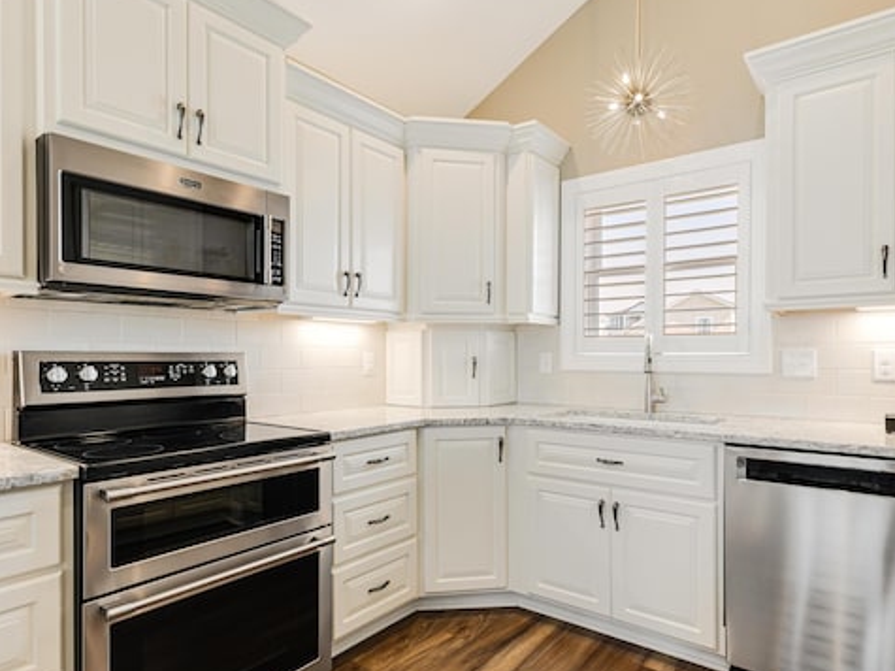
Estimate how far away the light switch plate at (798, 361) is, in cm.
267.4
